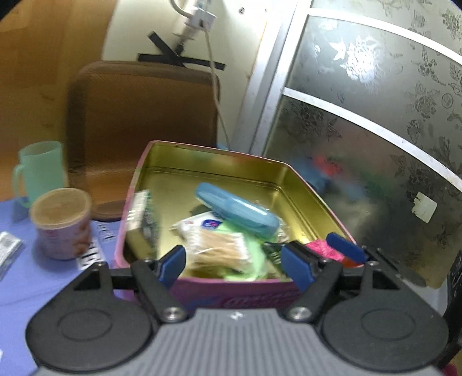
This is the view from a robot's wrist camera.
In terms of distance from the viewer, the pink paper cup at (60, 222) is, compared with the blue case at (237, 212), closer.
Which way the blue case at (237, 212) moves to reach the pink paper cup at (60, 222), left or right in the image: left.
